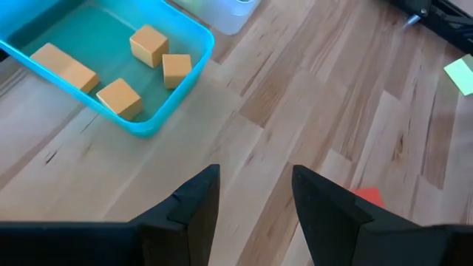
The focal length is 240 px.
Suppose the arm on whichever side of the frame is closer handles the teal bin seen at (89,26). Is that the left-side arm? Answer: yes
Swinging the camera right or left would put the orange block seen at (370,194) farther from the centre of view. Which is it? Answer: left
